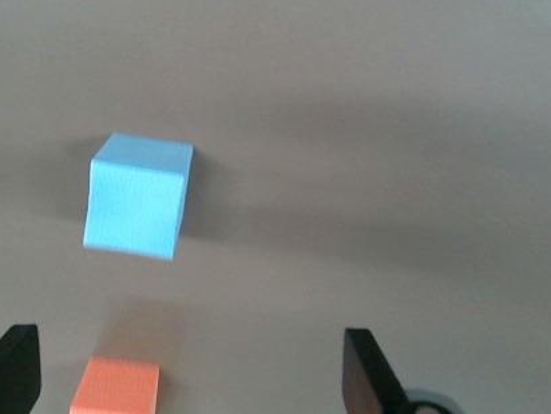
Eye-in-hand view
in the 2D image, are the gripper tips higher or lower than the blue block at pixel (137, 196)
In the 2D image, the gripper tips appear lower than the blue block at pixel (137, 196).
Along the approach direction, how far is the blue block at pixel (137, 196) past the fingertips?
Something like 0.165 m.
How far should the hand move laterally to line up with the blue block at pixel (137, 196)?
Just about 0.047 m left.
